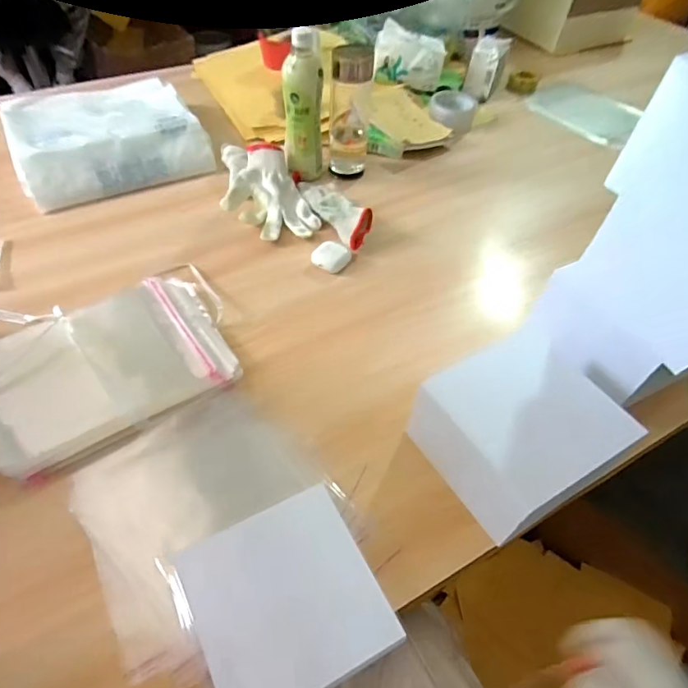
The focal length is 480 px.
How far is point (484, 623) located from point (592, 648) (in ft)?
1.822

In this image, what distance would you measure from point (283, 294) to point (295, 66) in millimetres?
344

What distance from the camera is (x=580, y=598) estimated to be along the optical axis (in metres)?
0.847

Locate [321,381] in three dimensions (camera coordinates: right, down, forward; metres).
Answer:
(-0.027, 0.045, 0.550)

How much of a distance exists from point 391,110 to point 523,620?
97.5 centimetres

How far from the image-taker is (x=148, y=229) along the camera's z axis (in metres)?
0.791

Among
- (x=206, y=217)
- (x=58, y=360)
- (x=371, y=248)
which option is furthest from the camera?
(x=206, y=217)

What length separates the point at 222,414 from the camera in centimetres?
52.2

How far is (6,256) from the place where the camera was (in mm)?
673

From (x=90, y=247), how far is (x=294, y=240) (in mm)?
320

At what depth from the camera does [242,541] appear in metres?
0.418

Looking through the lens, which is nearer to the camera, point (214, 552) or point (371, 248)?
point (214, 552)

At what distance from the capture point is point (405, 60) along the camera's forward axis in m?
1.036

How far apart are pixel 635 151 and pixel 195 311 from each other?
494 mm

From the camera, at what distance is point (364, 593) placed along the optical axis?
1.305 feet

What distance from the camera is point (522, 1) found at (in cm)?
130.4

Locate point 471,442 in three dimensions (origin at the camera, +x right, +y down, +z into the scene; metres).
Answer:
(0.114, 0.090, 0.429)

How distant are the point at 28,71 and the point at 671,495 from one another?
2.602 metres

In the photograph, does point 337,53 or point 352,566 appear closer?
point 352,566

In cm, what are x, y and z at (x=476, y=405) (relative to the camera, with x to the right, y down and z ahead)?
(12.2, 5.8, 44.4)

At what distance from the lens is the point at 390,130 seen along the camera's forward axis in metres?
0.934

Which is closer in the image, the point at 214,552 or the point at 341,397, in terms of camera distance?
the point at 214,552

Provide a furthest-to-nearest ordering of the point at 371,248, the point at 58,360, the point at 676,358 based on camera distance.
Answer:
the point at 371,248
the point at 58,360
the point at 676,358
